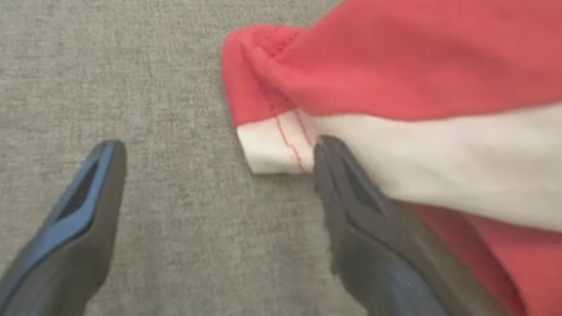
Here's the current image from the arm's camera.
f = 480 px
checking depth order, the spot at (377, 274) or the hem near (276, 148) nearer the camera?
spot at (377, 274)
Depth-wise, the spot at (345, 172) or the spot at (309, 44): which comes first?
spot at (345, 172)
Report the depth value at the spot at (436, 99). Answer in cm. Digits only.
11.2
